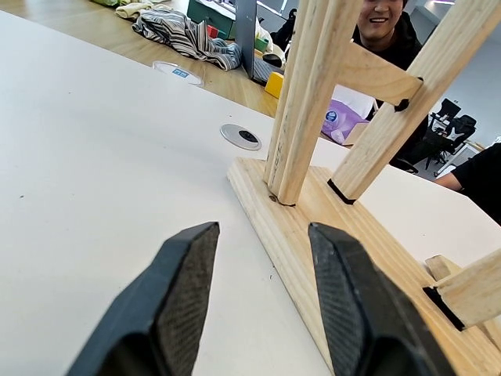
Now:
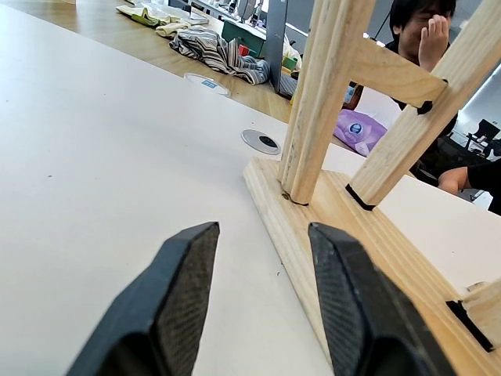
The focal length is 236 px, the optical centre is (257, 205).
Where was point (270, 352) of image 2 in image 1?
[270, 356]
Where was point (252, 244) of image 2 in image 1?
[243, 248]
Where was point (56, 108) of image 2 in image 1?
[16, 114]
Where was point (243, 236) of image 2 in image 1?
[233, 242]
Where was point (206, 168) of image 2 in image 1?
[188, 170]
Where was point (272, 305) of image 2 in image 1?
[267, 309]
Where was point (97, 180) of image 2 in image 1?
[73, 195]
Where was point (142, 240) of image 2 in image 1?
[131, 258]
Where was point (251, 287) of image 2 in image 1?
[246, 294]
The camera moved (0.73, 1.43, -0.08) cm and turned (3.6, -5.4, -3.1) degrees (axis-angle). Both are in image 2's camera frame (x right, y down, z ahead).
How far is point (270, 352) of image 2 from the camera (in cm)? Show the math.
In image 1: (270, 356)
Lens distortion: small
With the camera's turn undone = (270, 356) rotated by (-3.6, 5.4, 3.1) degrees = (284, 380)
Parallax in y = 380 - 352 = 28 px
Pixels from centre = 380 - 205 = 175 px
Depth = (focal length * move down - pixels from centre * move ahead) / parallax = (236 * 1.43 - 175 * (-0.08)) / 28 = (337.48 - (-14)) / 28 = 351.48 / 28 = 12.6 cm
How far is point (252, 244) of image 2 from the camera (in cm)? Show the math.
In image 1: (243, 248)
Lens distortion: small
With the camera's turn undone = (243, 248) rotated by (-3.6, 5.4, 3.1) degrees = (262, 263)
Parallax in y = 263 - 244 = 19 px
Pixels from centre = 263 - 205 = 58 px
Depth = (focal length * move down - pixels from centre * move ahead) / parallax = (236 * 1.43 - 58 * (-0.08)) / 19 = (337.48 - (-4.64)) / 19 = 342.12 / 19 = 18.0 cm
